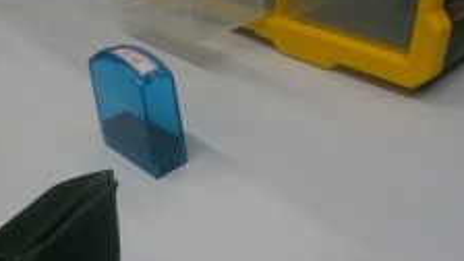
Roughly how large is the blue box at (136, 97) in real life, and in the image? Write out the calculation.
Real span ≈ 6.5 cm
Edge pixels: (126, 46), (151, 174)
Span in pixels = √((151 - 126)² + (174 - 46)²) = 130 px
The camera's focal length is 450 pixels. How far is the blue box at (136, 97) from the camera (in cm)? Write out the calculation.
Depth = focal length · real span / span in pixels = 450 · 6.5 / 130 = 22.5 cm
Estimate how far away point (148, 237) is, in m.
0.204
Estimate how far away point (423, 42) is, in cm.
27.5
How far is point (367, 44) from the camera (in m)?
0.315
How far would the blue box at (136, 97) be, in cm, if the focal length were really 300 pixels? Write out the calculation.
Depth = focal length · real span / span in pixels = 300 · 6.5 / 130 = 15.0 cm
